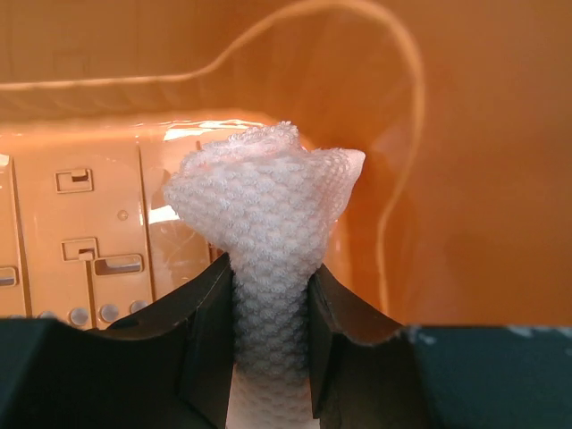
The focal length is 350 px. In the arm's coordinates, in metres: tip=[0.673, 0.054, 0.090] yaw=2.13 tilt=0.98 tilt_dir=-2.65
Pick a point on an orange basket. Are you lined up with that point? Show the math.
Orange basket: at (446, 179)
Spot straight below the gripper: (272, 258)
Error right in the image ≈ 0.050 m
Error up in the image ≈ 0.024 m
Image right, in the arm's axes = (cos(yaw), sin(yaw)) = (cos(2.13), sin(2.13)) = (-0.531, 0.848)
Image up, in the arm's axes = (-sin(yaw), cos(yaw)) = (-0.848, -0.531)
Move = error right · image right + error up · image up = 0.050 · (-0.531, 0.848) + 0.024 · (-0.848, -0.531) = (-0.047, 0.030) m
Target = tip + move = (0.673, 0.054) + (-0.047, 0.030) = (0.626, 0.084) m
Distance to move = √((-0.047)² + 0.030²) = 0.056 m
Lined up (within 0.02 m)? 0.056 ≥ 0.02, so no
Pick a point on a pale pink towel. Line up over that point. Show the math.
Pale pink towel: at (268, 197)
Spot straight below the gripper: (272, 258)
Error right in the image ≈ -0.003 m
Error up in the image ≈ 0.020 m
Image right, in the arm's axes = (cos(yaw), sin(yaw)) = (cos(2.13), sin(2.13)) = (-0.531, 0.848)
Image up, in the arm's axes = (-sin(yaw), cos(yaw)) = (-0.848, -0.531)
Move = error right · image right + error up · image up = -0.003 · (-0.531, 0.848) + 0.020 · (-0.848, -0.531) = (-0.015, -0.013) m
Target = tip + move = (0.673, 0.054) + (-0.015, -0.013) = (0.658, 0.041) m
Distance to move = √((-0.015)² + (-0.013)²) = 0.01985 m
Lined up before moving (within 0.02 m)? 0.01985 < 0.02, so yes
